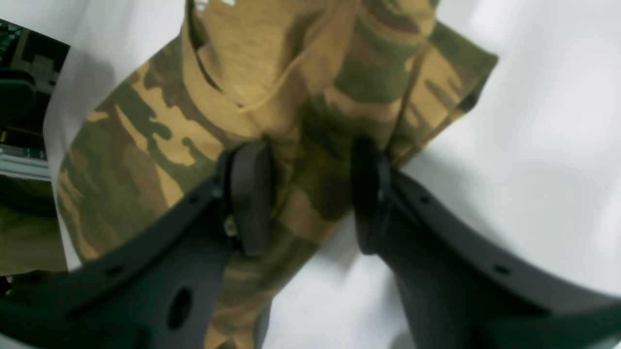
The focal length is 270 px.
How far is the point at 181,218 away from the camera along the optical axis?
7.2 centimetres

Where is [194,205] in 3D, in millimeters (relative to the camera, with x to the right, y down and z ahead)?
(-34, 9, 78)

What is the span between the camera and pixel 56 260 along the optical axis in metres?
0.700

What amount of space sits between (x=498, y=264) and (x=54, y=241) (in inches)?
39.20

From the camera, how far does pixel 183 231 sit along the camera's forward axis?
0.068m

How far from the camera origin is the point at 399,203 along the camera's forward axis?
0.079 metres

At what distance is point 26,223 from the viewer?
0.677m

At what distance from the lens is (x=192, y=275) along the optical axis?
0.071m

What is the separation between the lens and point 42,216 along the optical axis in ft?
2.315

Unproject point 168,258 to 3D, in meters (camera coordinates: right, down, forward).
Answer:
(-0.033, 0.019, 0.062)

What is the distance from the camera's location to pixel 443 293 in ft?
0.209

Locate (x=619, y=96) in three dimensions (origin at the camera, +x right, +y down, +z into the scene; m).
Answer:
(0.090, -0.023, 0.076)

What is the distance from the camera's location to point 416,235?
0.235 ft
